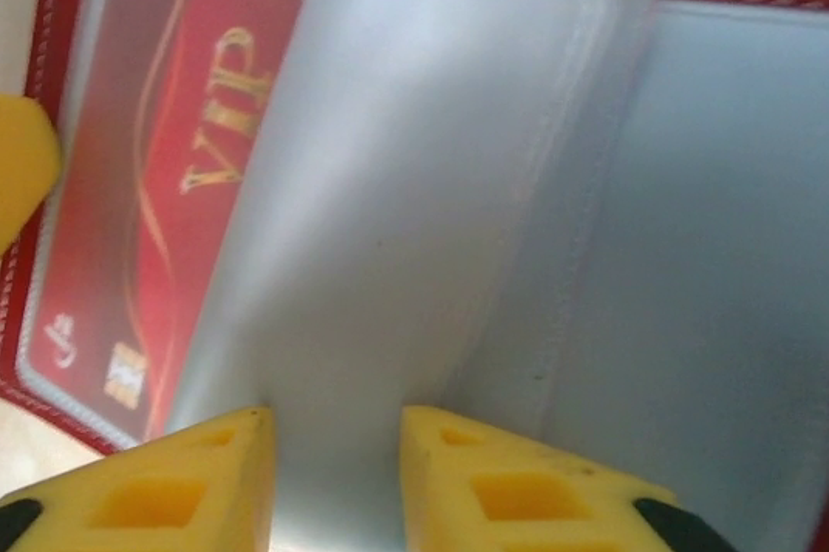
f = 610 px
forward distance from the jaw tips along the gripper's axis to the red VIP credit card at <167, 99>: 1.5 in
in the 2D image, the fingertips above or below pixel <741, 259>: Below
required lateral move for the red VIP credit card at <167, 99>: Left
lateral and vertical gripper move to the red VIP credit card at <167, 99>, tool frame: 1.2 in to the left and 1.7 in up
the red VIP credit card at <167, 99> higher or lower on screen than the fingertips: Higher
